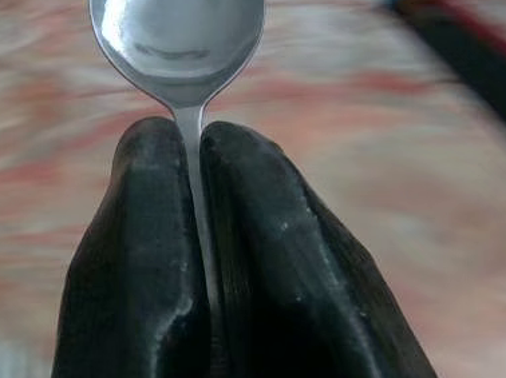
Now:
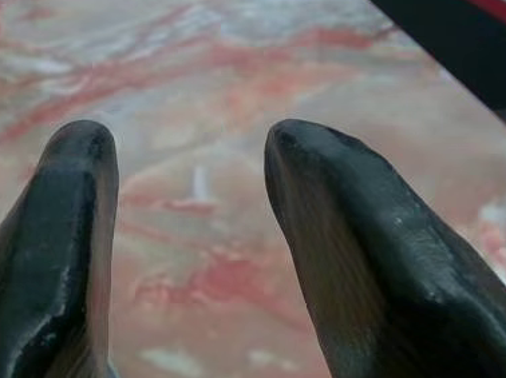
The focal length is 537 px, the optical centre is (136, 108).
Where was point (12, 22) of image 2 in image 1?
[73, 32]
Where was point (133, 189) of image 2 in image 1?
hidden
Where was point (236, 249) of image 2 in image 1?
hidden
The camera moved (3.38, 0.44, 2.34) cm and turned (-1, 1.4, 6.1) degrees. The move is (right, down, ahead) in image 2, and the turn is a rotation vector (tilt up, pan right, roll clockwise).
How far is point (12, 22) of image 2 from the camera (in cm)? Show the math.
Match in image 1: (73, 32)
Lens distortion: small
Corrected for the turn = (73, 32) rotated by (1, -1.4, -6.1) degrees = (51, 30)
Shift in x = 51 - 12 = 39 px
Pixels from centre = 51 - 136 = -85 px
Depth = (focal length × move right - pixels from centre × move ahead) / shift = (537 × 3.38 - (-85) × 2.34) / 39 = (1815.06 - (-198.9)) / 39 = 2013.96 / 39 = 51.6 cm
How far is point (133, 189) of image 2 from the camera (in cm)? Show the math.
Match in image 1: hidden, so can't triangulate
Estimated depth ≈ 26.0 cm
